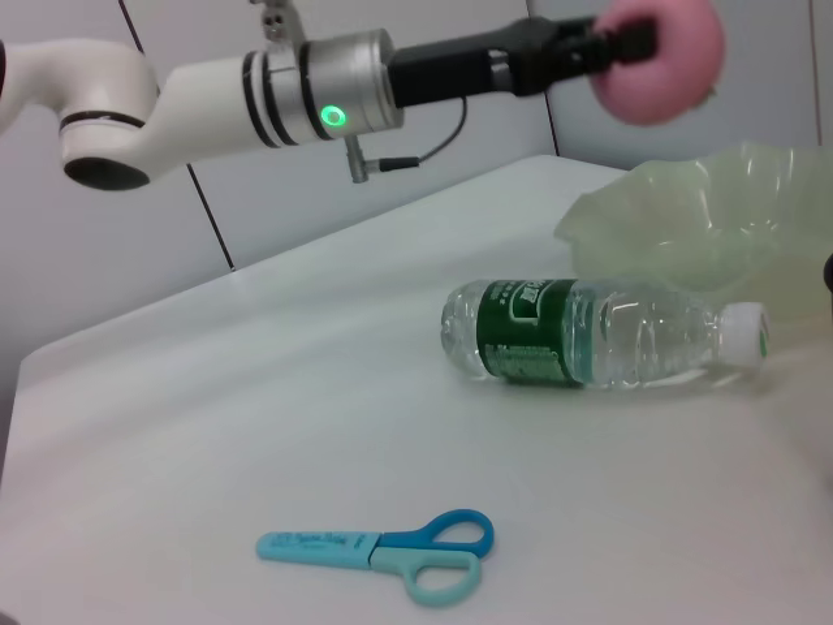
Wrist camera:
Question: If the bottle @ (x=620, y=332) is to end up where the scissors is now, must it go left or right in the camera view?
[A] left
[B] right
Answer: [A] left

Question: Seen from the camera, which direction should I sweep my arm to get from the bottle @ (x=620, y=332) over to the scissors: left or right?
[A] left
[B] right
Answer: [A] left

